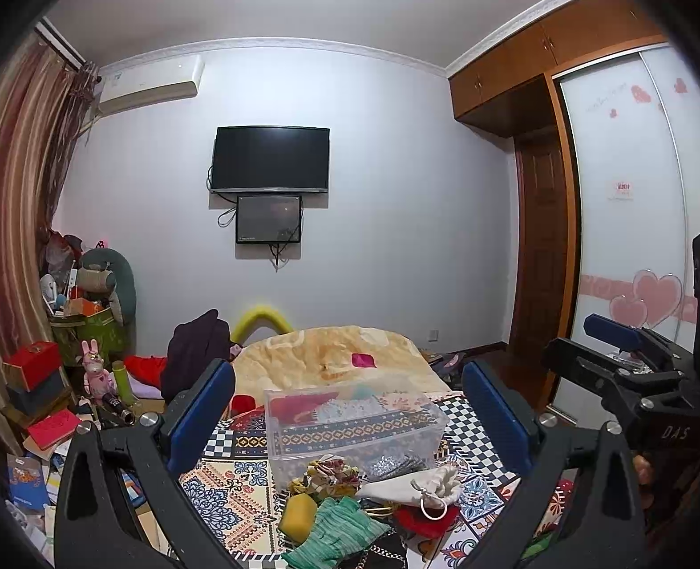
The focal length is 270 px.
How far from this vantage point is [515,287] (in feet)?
7.31

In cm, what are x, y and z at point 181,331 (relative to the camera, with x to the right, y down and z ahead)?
(-71.4, 20.0, 99.0)

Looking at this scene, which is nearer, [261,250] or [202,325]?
[202,325]

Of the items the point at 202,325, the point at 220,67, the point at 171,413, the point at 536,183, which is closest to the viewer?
the point at 171,413

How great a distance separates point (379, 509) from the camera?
0.24 m

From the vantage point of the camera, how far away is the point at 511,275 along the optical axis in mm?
2249

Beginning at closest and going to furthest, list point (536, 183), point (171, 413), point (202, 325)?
point (171, 413), point (202, 325), point (536, 183)

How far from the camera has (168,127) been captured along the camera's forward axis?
1.32 m

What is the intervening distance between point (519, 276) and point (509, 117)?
1.41 metres

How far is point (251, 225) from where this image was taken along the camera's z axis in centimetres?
153.2

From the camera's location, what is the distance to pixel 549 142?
5.281 feet

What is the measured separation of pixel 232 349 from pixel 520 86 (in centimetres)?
222.4

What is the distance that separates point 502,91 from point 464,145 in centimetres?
66.5

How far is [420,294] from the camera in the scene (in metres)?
2.01

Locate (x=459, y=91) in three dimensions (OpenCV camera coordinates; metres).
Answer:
(0.924, -1.623, 1.746)

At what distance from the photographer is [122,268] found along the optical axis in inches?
50.47

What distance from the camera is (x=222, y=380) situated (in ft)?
0.32

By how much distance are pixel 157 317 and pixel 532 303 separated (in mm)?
2925

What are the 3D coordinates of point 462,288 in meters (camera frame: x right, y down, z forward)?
(0.926, 0.035, 2.121)

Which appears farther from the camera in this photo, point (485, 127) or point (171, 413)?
point (485, 127)

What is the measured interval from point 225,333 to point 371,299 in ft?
3.57

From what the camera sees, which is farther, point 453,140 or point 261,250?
point 453,140

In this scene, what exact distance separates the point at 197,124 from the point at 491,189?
2389mm
